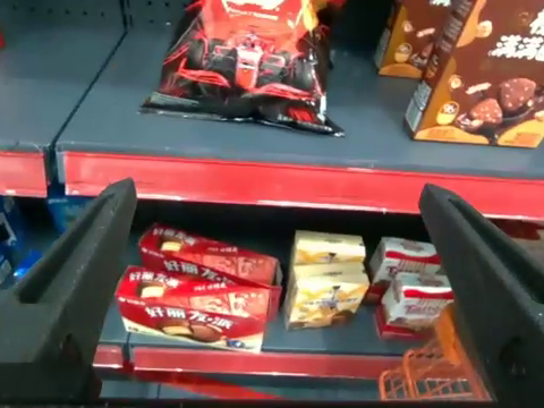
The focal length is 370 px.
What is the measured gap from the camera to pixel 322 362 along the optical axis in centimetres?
69.1

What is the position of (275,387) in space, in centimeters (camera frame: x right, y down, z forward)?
(0.7, 35.8, 72.0)

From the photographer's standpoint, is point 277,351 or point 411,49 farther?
point 277,351

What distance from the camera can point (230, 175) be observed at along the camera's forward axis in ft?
1.203

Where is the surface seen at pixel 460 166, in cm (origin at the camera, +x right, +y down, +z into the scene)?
(20.1, -4.1, 40.1)

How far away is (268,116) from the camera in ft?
1.273

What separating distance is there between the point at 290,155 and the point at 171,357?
0.467 meters

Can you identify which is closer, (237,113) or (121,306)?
(237,113)

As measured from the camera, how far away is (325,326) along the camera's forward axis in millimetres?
725

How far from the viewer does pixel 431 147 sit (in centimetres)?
41.9

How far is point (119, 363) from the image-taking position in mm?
645

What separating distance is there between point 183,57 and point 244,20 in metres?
0.071

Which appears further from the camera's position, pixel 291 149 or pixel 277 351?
pixel 277 351

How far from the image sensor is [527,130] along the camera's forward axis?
1.385ft

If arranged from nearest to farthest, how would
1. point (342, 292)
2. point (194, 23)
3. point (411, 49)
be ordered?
1. point (194, 23)
2. point (411, 49)
3. point (342, 292)

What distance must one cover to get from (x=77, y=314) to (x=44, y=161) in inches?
12.23

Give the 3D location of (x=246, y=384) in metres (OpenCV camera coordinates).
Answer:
(-0.050, 0.350, 0.711)

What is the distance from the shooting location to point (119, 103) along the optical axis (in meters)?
0.397

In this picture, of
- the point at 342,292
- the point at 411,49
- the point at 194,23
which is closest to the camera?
the point at 194,23

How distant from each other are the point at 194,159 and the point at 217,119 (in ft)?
0.222

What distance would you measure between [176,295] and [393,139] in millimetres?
407

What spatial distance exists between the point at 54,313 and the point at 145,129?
326mm

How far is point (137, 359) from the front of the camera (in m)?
0.648
